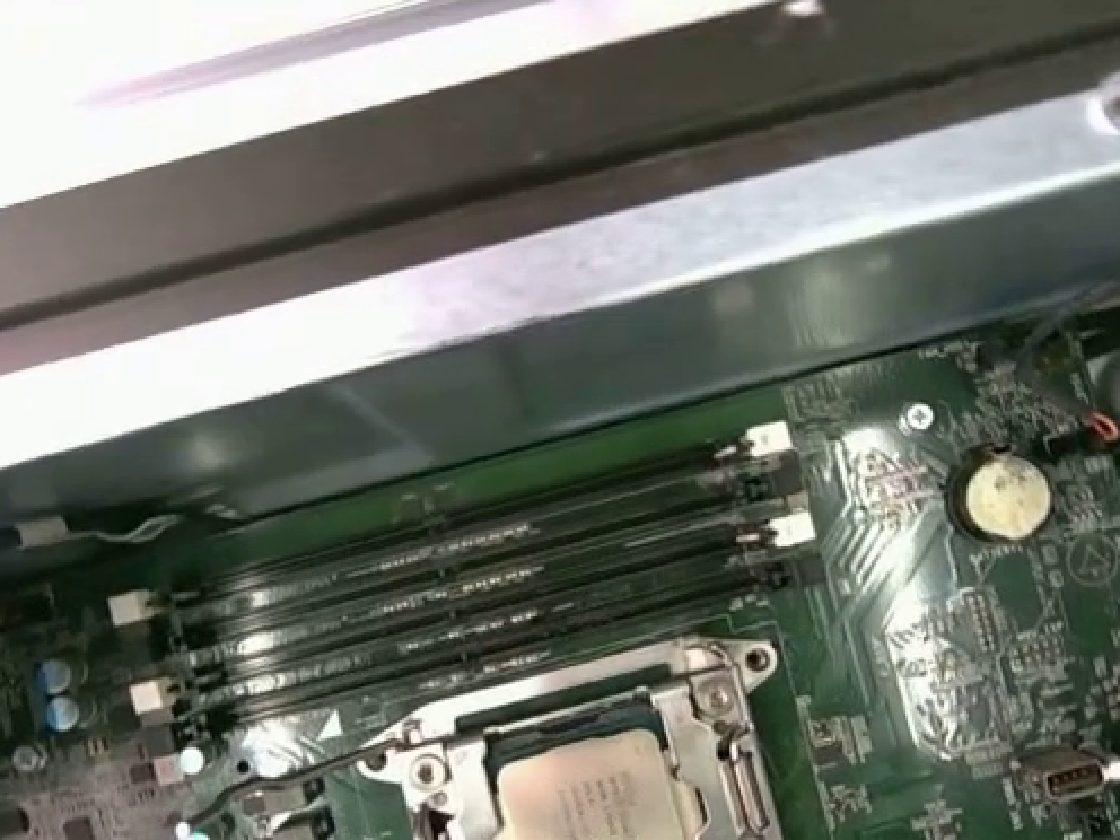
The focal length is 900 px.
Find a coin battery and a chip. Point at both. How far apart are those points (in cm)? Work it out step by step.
Coin battery: at (1001, 493), depth ~ 20.8 cm
Chip: at (590, 800), depth ~ 20.6 cm
Offset in the image plane ~ 11.9 cm
Depth offset = 20.8 - 20.6 = 0.2 cm
Total distance = sqrt(offset in the image plane**2 + depth offset**2) = sqrt(11.9**2 + 0.2**2) = 11.9 cm
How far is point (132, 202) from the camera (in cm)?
6.5
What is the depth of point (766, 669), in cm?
21.4
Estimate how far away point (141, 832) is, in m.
0.215
